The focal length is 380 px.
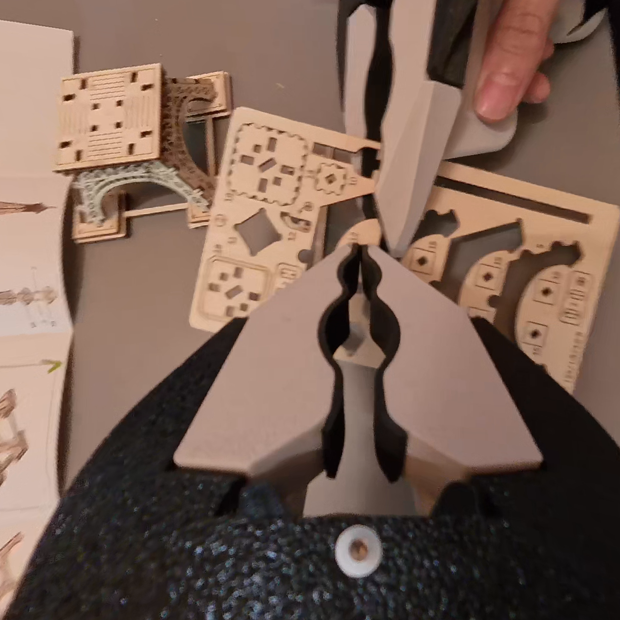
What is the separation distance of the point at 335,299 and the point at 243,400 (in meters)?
0.037

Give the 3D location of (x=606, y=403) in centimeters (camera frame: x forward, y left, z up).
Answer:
(15.5, -13.1, -4.1)

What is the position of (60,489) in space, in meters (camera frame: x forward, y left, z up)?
(0.206, 0.115, -0.084)

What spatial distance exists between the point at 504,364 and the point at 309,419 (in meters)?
0.043

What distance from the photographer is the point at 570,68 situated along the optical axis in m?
0.170

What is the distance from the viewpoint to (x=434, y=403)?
73mm

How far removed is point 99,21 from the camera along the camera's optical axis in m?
0.231

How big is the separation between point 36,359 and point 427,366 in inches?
8.04

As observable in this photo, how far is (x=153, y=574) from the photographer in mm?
53

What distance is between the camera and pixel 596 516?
0.177 ft

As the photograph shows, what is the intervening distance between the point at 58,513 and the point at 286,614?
0.131 feet

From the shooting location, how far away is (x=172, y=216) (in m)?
0.208

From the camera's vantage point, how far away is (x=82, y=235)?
0.209 meters

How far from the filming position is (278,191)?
15.6cm

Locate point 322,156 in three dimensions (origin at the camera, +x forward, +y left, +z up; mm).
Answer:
(157, -6, 64)

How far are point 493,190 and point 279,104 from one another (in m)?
0.123

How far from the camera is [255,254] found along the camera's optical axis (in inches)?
6.32
